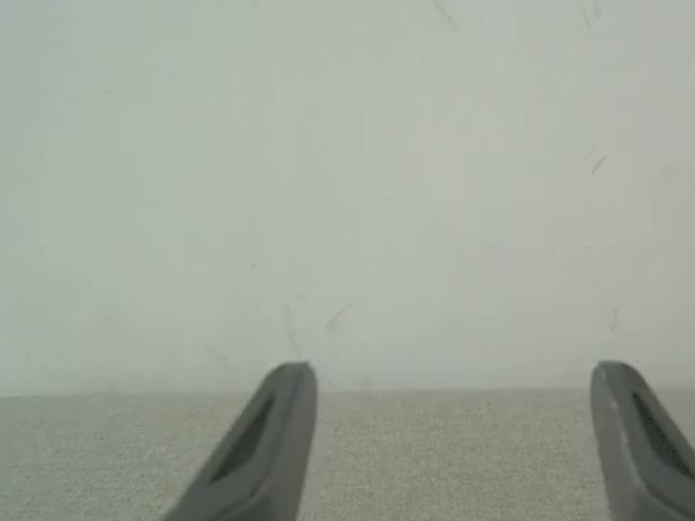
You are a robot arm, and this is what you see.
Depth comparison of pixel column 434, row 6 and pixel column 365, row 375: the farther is pixel column 365, row 375.
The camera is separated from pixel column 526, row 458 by 366 millimeters.
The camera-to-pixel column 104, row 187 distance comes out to 574 millimeters.
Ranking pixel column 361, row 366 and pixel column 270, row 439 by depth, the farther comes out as pixel column 361, row 366.
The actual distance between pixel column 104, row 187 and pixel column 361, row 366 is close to 242 millimeters.
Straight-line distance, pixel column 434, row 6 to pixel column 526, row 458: 309 millimeters.
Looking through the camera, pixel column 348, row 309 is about 586 millimeters away.
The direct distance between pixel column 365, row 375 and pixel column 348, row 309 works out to 64 millimeters.
